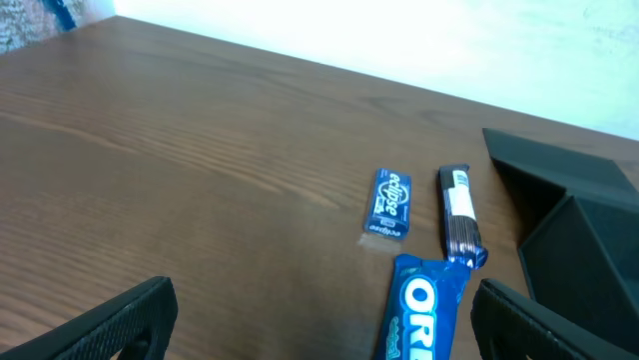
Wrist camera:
**the move, not forward, that aims the claw at the blue packet at (415, 338)? (in centimetres) Answer in a sentence.**
Translate 5.8 centimeters right and 10.2 centimeters down.

**By how much should the gripper move forward to bring its tips level with the blue packet at (415, 338)? (in centimetres) Tell me briefly.**
6.5 centimeters from the fingertips.

